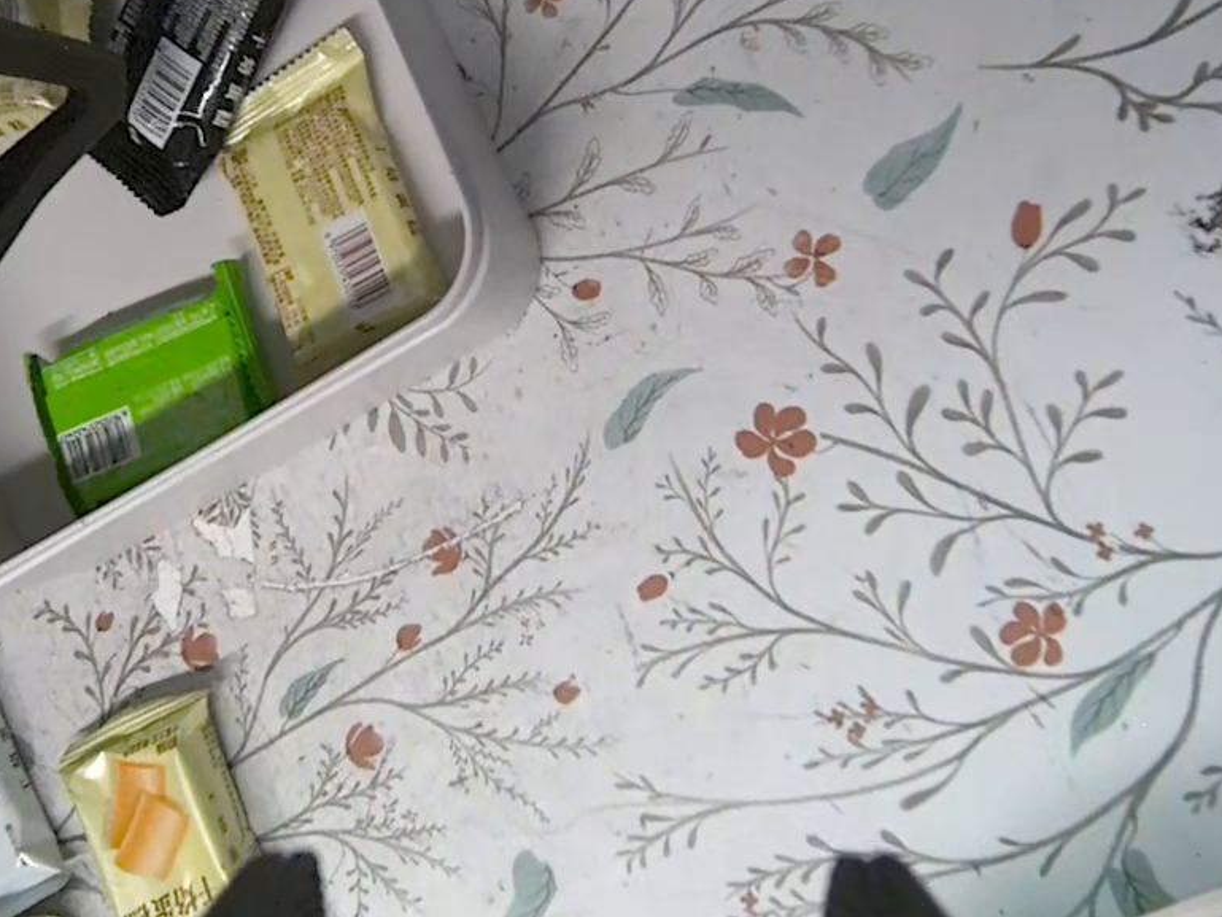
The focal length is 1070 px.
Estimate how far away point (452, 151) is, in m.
0.268
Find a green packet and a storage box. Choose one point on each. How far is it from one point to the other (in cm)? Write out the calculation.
Green packet: at (143, 383), depth ~ 30.9 cm
Storage box: at (417, 43), depth ~ 28.9 cm
Gap across the image ~ 12.0 cm
Depth gap = 30.9 - 28.9 = 2.0 cm
Total distance = sqrt(gap across the image**2 + depth gap**2) = sqrt(12.0**2 + 2.0**2) = 12.2 cm
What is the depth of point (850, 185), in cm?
28.9
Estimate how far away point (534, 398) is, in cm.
30.4
